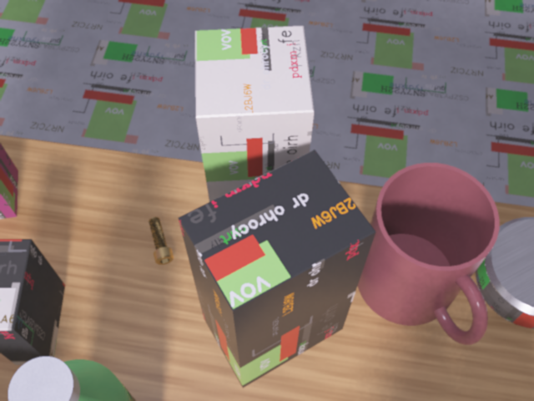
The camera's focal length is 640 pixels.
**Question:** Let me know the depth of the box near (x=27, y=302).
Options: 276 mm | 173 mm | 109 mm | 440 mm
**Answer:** 440 mm

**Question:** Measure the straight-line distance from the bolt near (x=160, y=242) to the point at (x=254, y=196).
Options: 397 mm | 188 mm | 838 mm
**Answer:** 188 mm

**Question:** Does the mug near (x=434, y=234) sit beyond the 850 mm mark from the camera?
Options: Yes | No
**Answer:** No

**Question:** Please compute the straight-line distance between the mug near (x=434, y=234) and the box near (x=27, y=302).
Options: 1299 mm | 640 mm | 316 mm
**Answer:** 316 mm

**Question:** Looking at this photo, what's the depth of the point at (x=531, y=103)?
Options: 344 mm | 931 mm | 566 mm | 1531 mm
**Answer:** 1531 mm

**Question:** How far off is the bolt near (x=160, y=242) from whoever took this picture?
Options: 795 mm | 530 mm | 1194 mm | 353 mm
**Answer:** 530 mm

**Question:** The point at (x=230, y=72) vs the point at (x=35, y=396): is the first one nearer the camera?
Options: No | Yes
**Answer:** No

